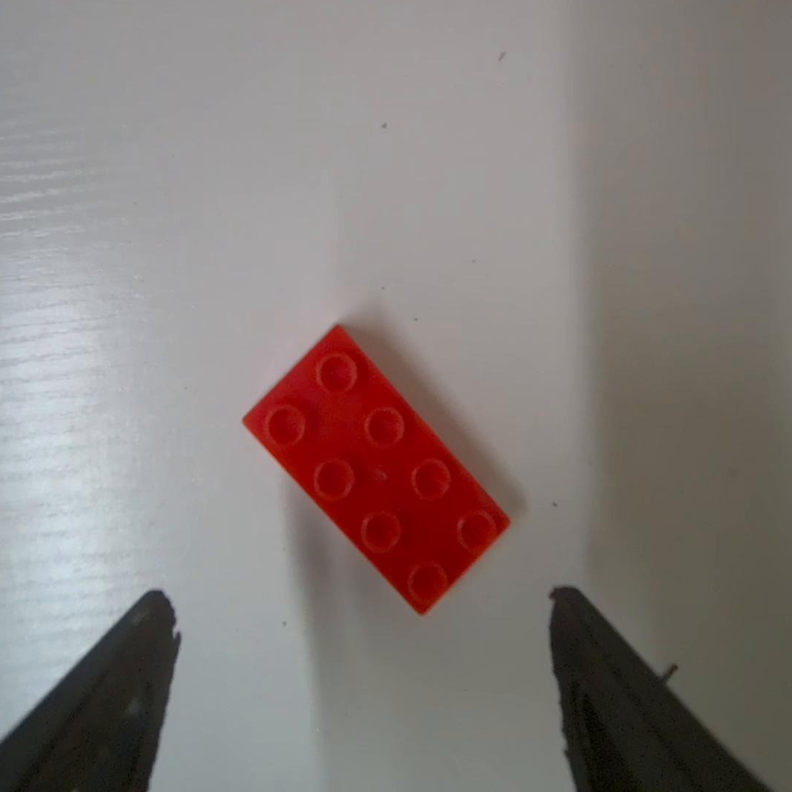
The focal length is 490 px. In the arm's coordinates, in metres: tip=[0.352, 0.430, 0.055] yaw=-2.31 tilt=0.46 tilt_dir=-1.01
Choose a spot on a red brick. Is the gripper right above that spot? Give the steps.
Red brick: pixel (377, 467)
Where the gripper would land: (334, 536)
Gap right in the picture ≈ 0.007 m
Gap up in the picture ≈ 0.023 m
Picture right, in the arm's axes = (cos(yaw), sin(yaw)) = (cos(-2.31), sin(-2.31)) = (-0.674, -0.739)
Picture up, in the arm's axes = (-sin(yaw), cos(yaw)) = (0.739, -0.674)
Move = gap right × picture right + gap up × picture up = 0.007 × (-0.674, -0.739) + 0.023 × (0.739, -0.674) = (0.012, -0.021) m
New position = tip + move = (0.352, 0.430) + (0.012, -0.021) = (0.364, 0.409) m
Distance to move = √(0.012² + (-0.021)²) = 0.024 m
Lined up (within 0.02 m)? 0.024 ≥ 0.02, so no
